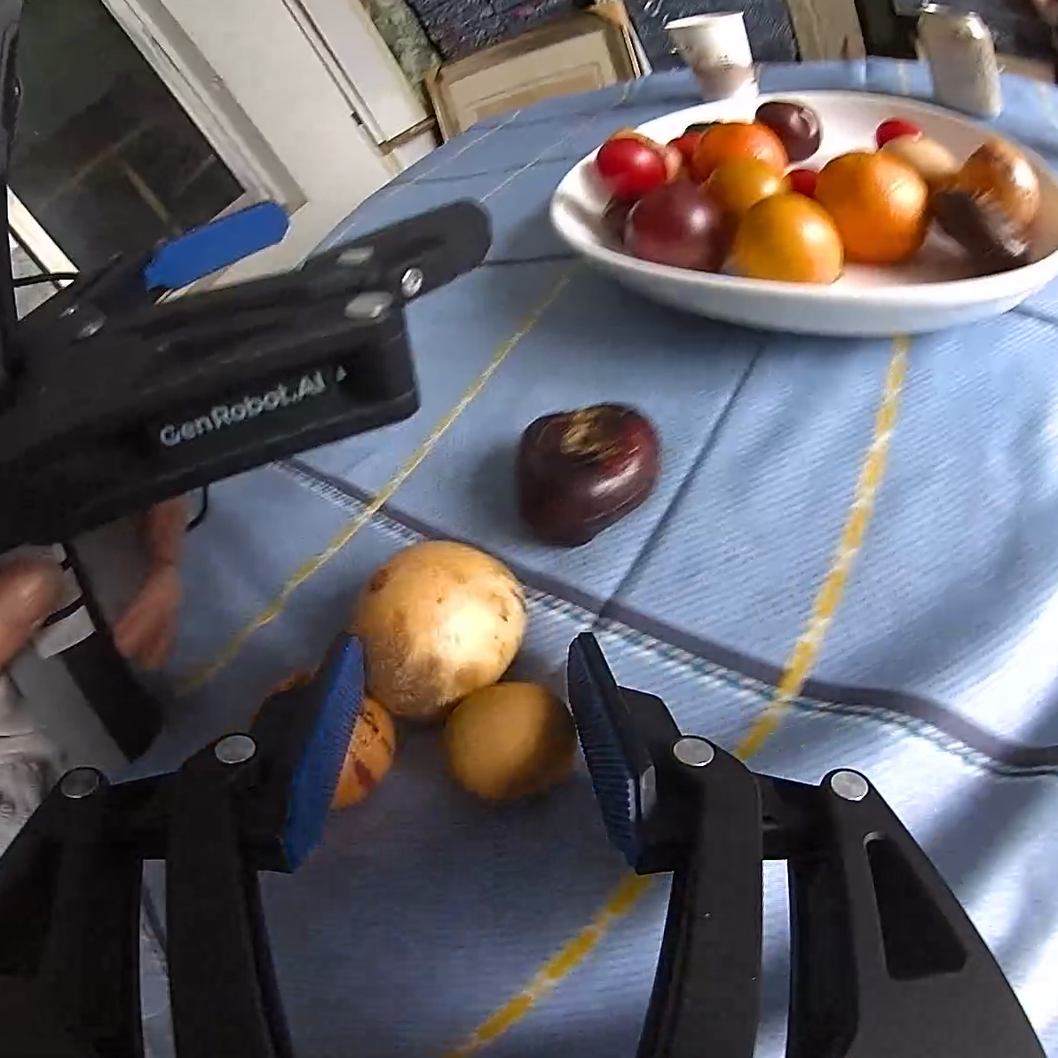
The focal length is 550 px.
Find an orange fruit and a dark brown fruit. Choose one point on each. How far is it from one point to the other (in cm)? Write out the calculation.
Orange fruit: pixel (367, 746), depth ≈ 11.9 cm
Dark brown fruit: pixel (588, 469), depth ≈ 14.8 cm
Offset in the image plane ≈ 8.8 cm
Depth offset = 14.8 - 11.9 = 2.9 cm
Distance = sqrt(offset in the image plane^2 + depth offset^2) = sqrt(8.8^2 + 2.9^2) = 9.3 cm
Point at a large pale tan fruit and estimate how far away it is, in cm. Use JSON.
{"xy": [439, 628], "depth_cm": 12.4}
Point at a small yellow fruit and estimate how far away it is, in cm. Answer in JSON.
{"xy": [509, 741], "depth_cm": 10.7}
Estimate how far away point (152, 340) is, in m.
0.084
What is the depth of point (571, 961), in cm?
8.3
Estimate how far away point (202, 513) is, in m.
0.281
